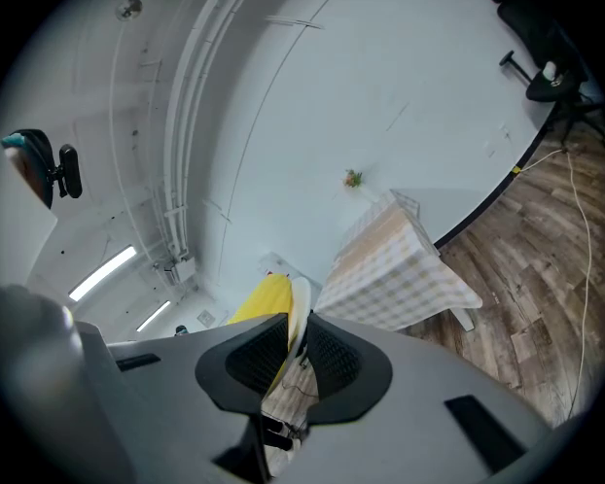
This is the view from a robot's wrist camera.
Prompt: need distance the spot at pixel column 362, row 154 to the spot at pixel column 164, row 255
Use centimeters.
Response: My estimate is 405.3 cm.

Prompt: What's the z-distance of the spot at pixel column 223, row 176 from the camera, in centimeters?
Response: 173.5 cm from the camera.

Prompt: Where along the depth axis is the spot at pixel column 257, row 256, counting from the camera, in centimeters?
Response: 232.8 cm from the camera.

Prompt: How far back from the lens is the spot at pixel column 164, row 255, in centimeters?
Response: Somewhere near 259.9 cm.

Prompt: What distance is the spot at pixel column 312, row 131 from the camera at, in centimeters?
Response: About 108.0 cm from the camera.

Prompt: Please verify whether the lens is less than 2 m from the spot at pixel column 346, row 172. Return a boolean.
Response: True

